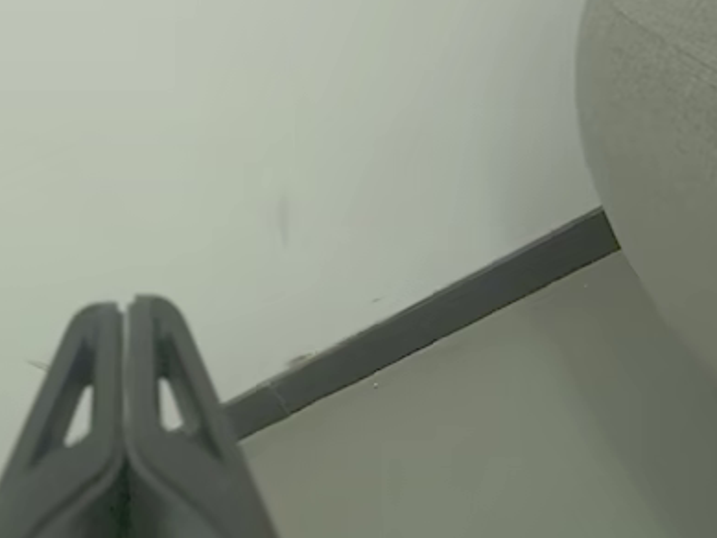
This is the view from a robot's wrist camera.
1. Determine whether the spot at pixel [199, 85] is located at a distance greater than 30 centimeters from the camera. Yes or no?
yes
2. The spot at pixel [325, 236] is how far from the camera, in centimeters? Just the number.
82.0
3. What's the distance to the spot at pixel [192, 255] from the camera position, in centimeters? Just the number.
80.4
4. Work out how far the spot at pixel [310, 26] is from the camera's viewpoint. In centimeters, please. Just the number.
71.8
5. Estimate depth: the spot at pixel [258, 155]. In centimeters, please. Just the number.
76.5
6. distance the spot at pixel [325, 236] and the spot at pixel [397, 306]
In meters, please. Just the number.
0.103
